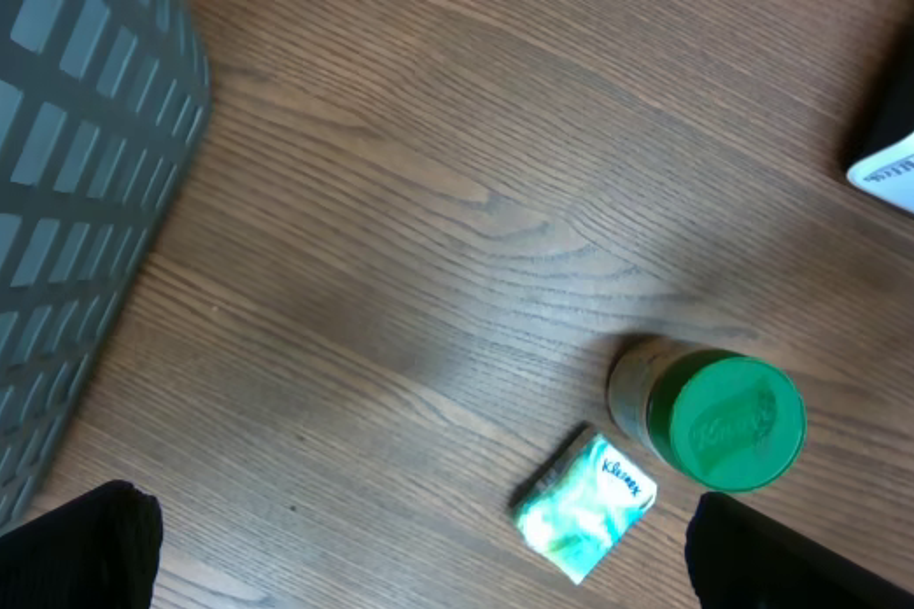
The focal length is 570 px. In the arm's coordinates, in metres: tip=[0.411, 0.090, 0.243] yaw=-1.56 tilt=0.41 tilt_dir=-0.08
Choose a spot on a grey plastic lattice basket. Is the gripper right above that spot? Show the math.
Grey plastic lattice basket: at (32, 98)
Where the gripper would land: (399, 352)
Offset right in the picture ≈ -0.106 m
Offset up in the picture ≈ 0.092 m
Picture right, in the arm's axes = (cos(yaw), sin(yaw)) = (cos(-1.56), sin(-1.56)) = (0.011, -1.000)
Picture up, in the arm's axes = (-sin(yaw), cos(yaw)) = (1.000, 0.011)
Move = offset right * picture right + offset up * picture up = -0.106 * (0.011, -1.000) + 0.092 * (1.000, 0.011) = (0.091, 0.107) m
Target = tip + move = (0.411, 0.090) + (0.091, 0.107) = (0.502, 0.197) m
Distance to move = sqrt(0.091^2 + 0.107^2) = 0.140 m
Lined up (within 0.02 m)? 0.140 >= 0.02, so no
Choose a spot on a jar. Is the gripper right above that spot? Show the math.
Jar: at (704, 403)
Where the gripper would land: (399, 352)
Offset right in the picture ≈ 0.142 m
Offset up in the picture ≈ -0.014 m
Picture right, in the arm's axes = (cos(yaw), sin(yaw)) = (cos(-1.56), sin(-1.56)) = (0.011, -1.000)
Picture up, in the arm's axes = (-sin(yaw), cos(yaw)) = (1.000, 0.011)
Move = offset right * picture right + offset up * picture up = 0.142 * (0.011, -1.000) + (-0.014) * (1.000, 0.011) = (-0.012, -0.142) m
Target = tip + move = (0.411, 0.090) + (-0.012, -0.142) = (0.399, -0.052) m
Distance to move = sqrt((-0.012)^2 + (-0.142)^2) = 0.143 m
Lined up (within 0.02 m)? 0.143 >= 0.02, so no
